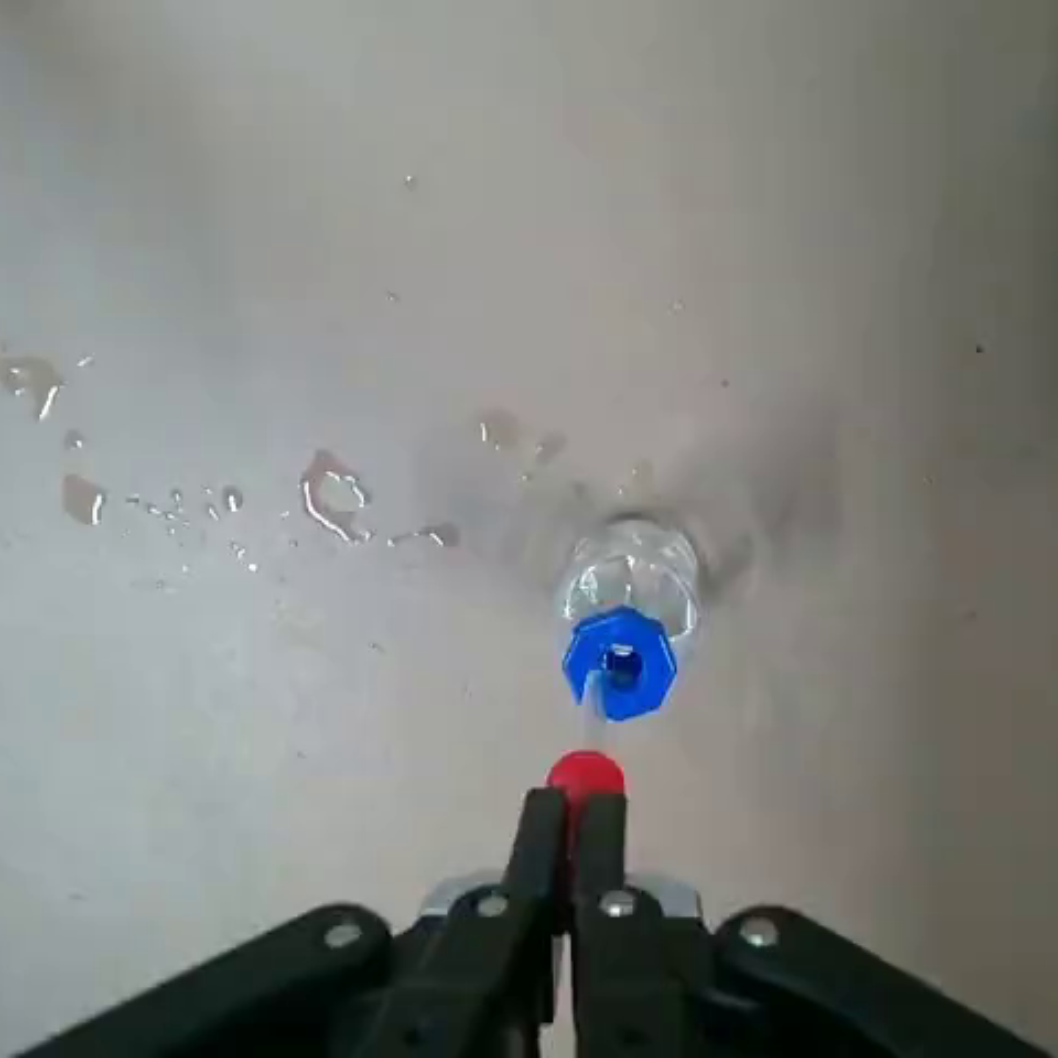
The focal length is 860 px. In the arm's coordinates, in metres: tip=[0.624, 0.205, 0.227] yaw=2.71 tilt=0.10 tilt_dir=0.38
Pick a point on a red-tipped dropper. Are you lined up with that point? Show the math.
Red-tipped dropper: at (585, 772)
Where the gripper would land: (625, 638)
Offset right in the image ≈ 0.001 m
Offset up in the image ≈ 0.008 m, ignoring height (the point only appears below the landing spot because of the viewpoint)
Image right, in the arm's axes = (cos(yaw), sin(yaw)) = (cos(2.71), sin(2.71)) = (-0.908, 0.418)
Image up, in the arm's axes = (-sin(yaw), cos(yaw)) = (-0.418, -0.908)
Move = offset right × image right + offset up × image up = 0.001 × (-0.908, 0.418) + 0.008 × (-0.418, -0.908) = (-0.004, -0.007) m
Goal = tip + move = (0.624, 0.205) + (-0.004, -0.007) = (0.620, 0.198) m
Length of the move = √((-0.004)² + (-0.007)²) = 0.008 m
Lined up (within 0.02 m)? 0.008 < 0.02, so yes
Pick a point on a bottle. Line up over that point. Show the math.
Bottle: at (629, 594)
Where the gripper would land: (625, 638)
Offset right in the image ≈ 0.000 m
Offset up in the image ≈ 0.008 m
Image right, in the arm's axes = (cos(yaw), sin(yaw)) = (cos(2.71), sin(2.71)) = (-0.908, 0.418)
Image up, in the arm's axes = (-sin(yaw), cos(yaw)) = (-0.418, -0.908)
Move = offset right × image right + offset up × image up = 0.000 × (-0.908, 0.418) + 0.008 × (-0.418, -0.908) = (-0.003, -0.007) m
Goal = tip + move = (0.624, 0.205) + (-0.003, -0.007) = (0.621, 0.198) m
Length of the move = √((-0.003)² + (-0.007)²) = 0.008 m
Already lined up (within 0.02 m)? 0.008 < 0.02, so yes
